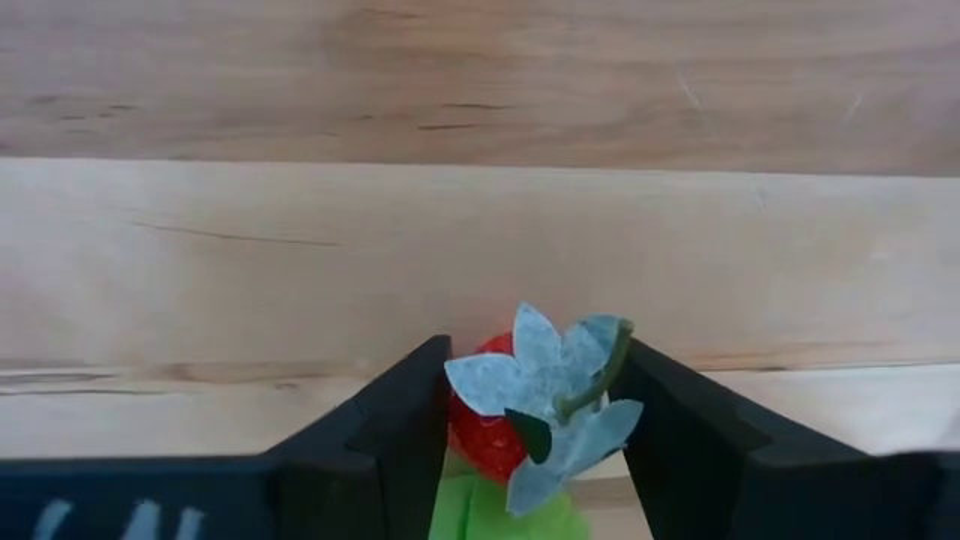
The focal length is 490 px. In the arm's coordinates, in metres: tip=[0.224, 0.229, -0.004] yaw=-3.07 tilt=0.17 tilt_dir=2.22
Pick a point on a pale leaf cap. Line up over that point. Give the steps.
Pale leaf cap: at (600, 360)
Spot straight below the gripper: (537, 354)
Error right in the picture ≈ 0.009 m
Error up in the picture ≈ 0.011 m
Picture right, in the arm's axes = (cos(yaw), sin(yaw)) = (cos(-3.07), sin(-3.07)) = (-0.997, -0.072)
Picture up, in the arm's axes = (-sin(yaw), cos(yaw)) = (0.072, -0.997)
Move = error right × picture right + error up × picture up = 0.009 × (-0.997, -0.072) + 0.011 × (0.072, -0.997) = (-0.008, -0.012) m
Target = tip + move = (0.224, 0.229) + (-0.008, -0.012) = (0.216, 0.217) m
Distance to move = √((-0.008)² + (-0.012)²) = 0.014 m
Already lined up (within 0.02 m)? 0.014 < 0.02, so yes
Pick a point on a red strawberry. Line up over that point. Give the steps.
Red strawberry: at (483, 425)
Spot straight below the gripper: (537, 354)
Error right in the picture ≈ -0.014 m
Error up in the picture ≈ 0.001 m
Picture right, in the arm's axes = (cos(yaw), sin(yaw)) = (cos(-3.07), sin(-3.07)) = (-0.997, -0.072)
Picture up, in the arm's axes = (-sin(yaw), cos(yaw)) = (0.072, -0.997)
Move = error right × picture right + error up × picture up = -0.014 × (-0.997, -0.072) + 0.001 × (0.072, -0.997) = (0.014, 0.000) m
Target = tip + move = (0.224, 0.229) + (0.014, 0.000) = (0.238, 0.229) m
Distance to move = √(0.014² + 0.000²) = 0.014 m
Already lined up (within 0.02 m)? 0.014 < 0.02, so yes
